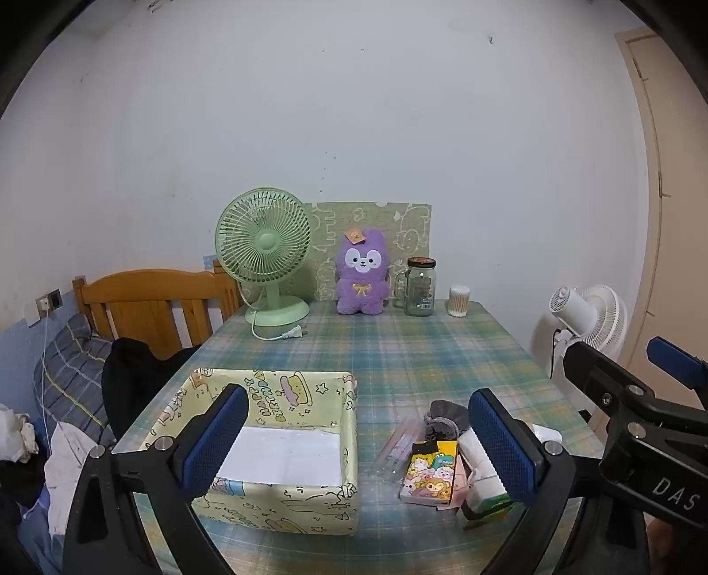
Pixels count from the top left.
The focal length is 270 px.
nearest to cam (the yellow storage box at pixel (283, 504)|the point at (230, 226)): yellow storage box at pixel (283, 504)
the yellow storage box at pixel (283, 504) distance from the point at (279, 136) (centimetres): 79.3
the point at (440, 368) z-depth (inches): 18.5
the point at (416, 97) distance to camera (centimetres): 57.5
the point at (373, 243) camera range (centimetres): 69.8
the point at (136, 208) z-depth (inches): 26.4
